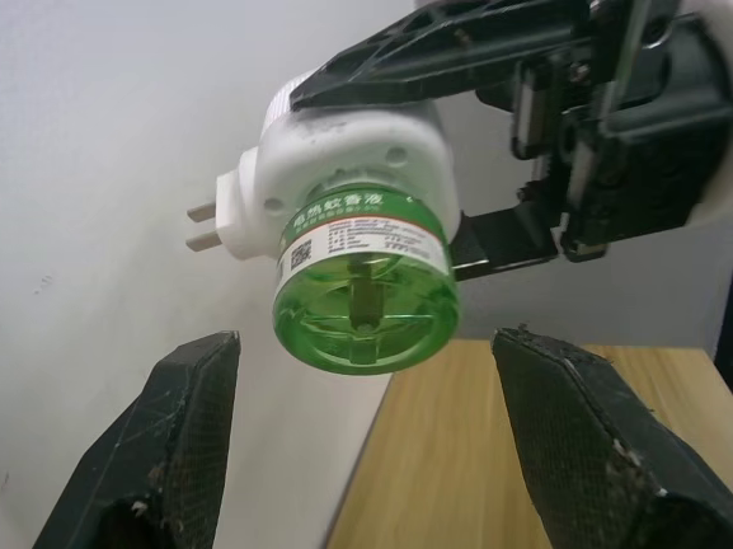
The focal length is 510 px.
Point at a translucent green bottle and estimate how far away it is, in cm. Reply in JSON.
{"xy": [365, 305], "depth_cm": 10.9}
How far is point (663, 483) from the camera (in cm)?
5.6
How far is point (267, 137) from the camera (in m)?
0.120
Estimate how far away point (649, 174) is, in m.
0.119
